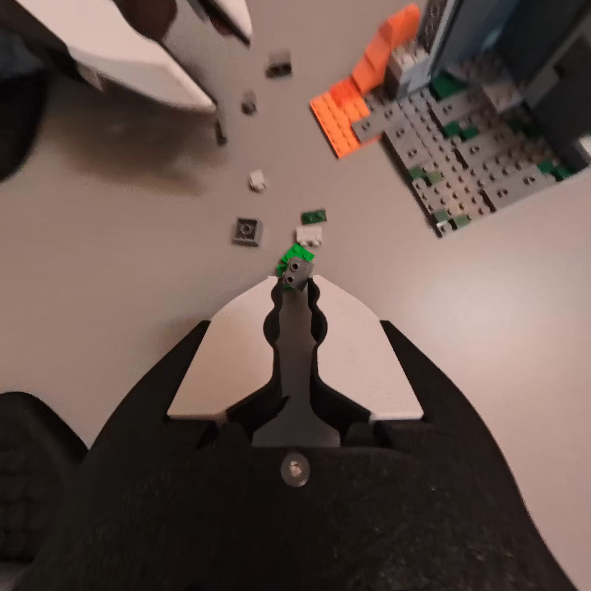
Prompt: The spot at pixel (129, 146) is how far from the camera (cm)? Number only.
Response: 19.8

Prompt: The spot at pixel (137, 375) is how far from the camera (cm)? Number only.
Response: 17.4

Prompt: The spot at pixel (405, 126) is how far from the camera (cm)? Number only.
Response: 16.1

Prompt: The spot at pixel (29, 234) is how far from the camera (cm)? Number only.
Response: 20.1

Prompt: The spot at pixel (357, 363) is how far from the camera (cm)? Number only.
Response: 7.7

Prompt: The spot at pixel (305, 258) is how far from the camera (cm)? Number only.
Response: 16.2

